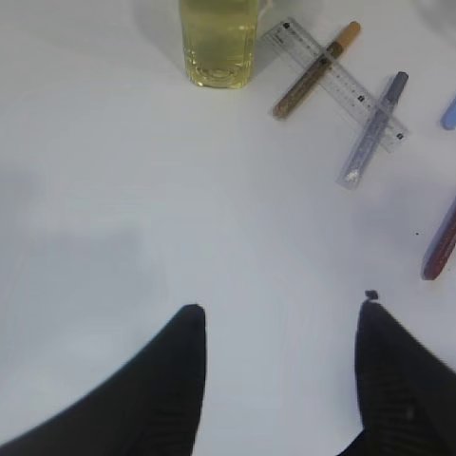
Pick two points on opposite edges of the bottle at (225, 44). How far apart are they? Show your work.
Real size ≈ 5.7 cm
Endpoints: (183, 44), (254, 44)
Apparent size = 254 − 183 = 71 px
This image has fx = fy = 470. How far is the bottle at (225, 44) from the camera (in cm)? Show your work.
Distance = focal length × real size / apparent size = 470 × 5.7 / 71 = 37.7 cm
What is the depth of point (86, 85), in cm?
41.8
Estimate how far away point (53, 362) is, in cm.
35.4
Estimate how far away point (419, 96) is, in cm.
45.7
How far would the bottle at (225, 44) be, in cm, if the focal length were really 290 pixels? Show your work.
Distance = focal length × real size / apparent size = 290 × 5.7 / 71 = 23.3 cm
